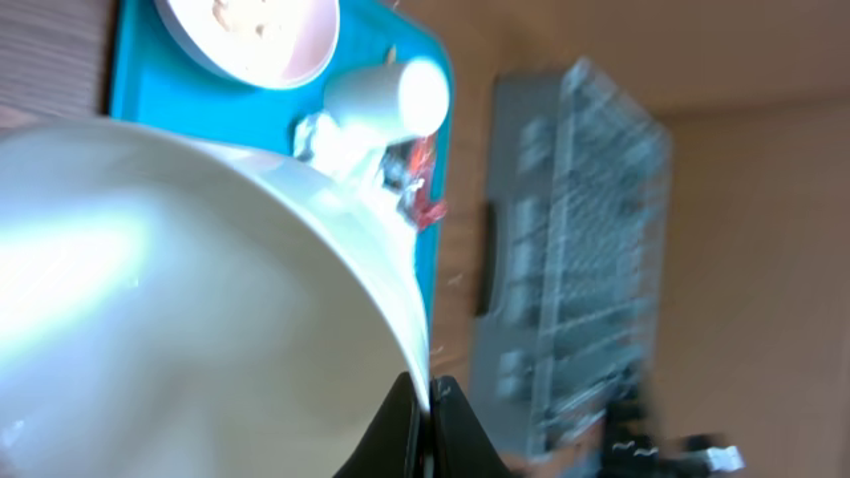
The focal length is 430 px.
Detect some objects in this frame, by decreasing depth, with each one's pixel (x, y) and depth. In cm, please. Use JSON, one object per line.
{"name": "gray dish rack", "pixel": [578, 182], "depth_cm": 61.8}
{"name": "red plastic wrapper", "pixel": [424, 213], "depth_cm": 42.1}
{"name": "white cup", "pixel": [396, 102], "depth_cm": 32.0}
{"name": "blue tray", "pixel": [156, 84], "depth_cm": 26.4}

